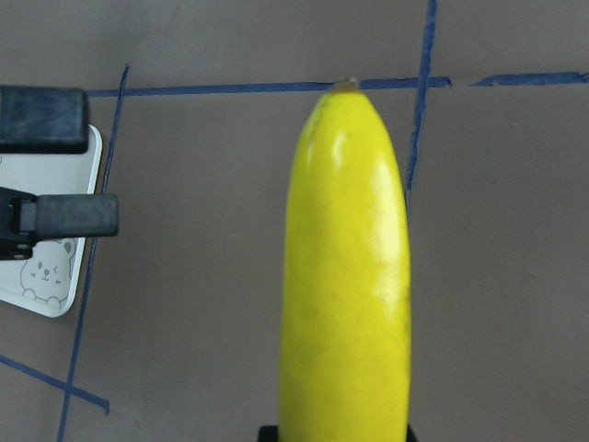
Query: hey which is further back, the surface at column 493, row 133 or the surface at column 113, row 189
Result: The surface at column 113, row 189
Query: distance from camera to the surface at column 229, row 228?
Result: 18.7 inches
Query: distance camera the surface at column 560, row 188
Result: 13.5 inches
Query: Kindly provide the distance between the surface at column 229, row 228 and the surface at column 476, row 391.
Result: 11.3 inches
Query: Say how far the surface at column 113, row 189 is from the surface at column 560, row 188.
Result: 19.8 inches
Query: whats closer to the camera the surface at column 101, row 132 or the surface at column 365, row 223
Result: The surface at column 365, row 223
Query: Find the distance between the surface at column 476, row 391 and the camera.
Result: 13.9 inches
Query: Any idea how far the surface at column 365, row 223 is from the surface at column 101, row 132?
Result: 22.2 inches
